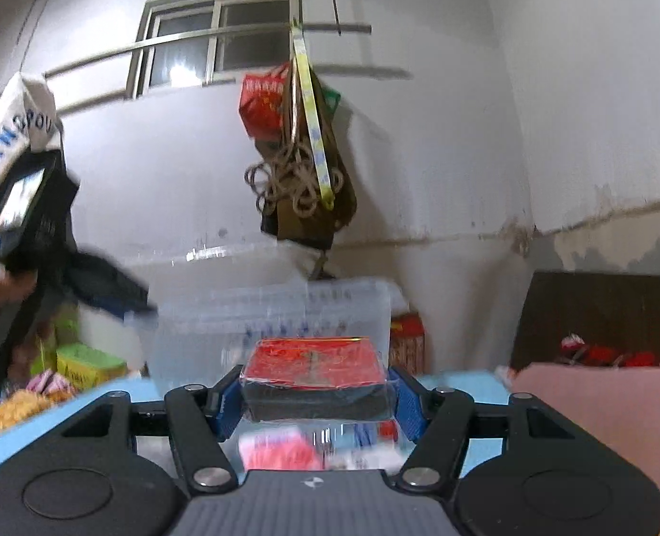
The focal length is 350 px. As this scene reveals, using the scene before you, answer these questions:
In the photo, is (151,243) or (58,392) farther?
(151,243)

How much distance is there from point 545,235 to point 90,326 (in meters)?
1.765

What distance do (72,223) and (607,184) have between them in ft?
6.131

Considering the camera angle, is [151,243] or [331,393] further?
[151,243]

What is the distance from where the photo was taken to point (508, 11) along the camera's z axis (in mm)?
1117

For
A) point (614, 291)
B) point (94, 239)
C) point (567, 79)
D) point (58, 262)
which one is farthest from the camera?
point (94, 239)

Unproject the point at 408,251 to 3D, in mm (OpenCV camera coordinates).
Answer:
(273, -58, 1212)

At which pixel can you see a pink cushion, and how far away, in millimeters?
(610, 413), 490 millimeters

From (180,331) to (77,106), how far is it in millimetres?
1489

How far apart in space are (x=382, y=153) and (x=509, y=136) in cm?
55.8

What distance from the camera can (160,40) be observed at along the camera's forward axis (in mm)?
1000

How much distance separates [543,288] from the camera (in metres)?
1.115

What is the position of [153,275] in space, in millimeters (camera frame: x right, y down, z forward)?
(-620, 20, 1142)

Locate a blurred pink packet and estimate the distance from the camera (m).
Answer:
[276,449], 0.229 m

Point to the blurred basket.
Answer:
(276,318)

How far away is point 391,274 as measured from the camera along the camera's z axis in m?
1.206

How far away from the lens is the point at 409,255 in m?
1.212

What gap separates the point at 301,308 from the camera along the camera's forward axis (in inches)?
10.90

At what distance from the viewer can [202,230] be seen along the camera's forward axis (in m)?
1.161

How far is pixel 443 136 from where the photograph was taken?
122.8 centimetres
